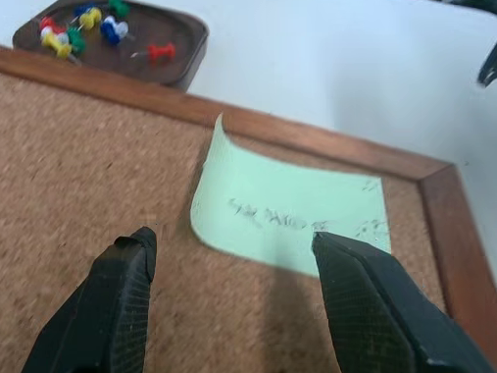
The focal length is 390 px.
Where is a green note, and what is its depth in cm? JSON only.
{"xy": [258, 209], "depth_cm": 13.2}
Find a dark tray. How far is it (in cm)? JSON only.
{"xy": [158, 26], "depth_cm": 22.2}
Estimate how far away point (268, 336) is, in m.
0.102
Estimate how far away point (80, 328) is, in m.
0.071
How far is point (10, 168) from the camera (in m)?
0.128
